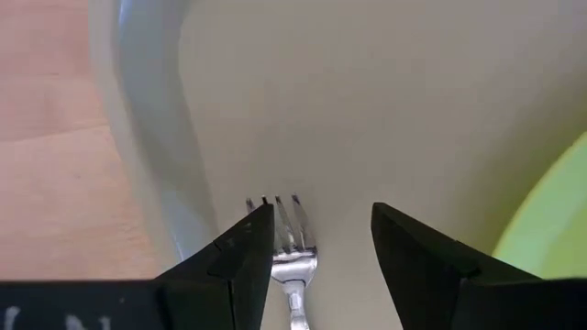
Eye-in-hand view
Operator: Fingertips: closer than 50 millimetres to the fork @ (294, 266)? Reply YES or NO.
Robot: YES.
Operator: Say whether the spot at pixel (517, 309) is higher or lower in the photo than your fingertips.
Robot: Lower.
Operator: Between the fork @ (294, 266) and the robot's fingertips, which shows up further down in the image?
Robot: The fork @ (294, 266).
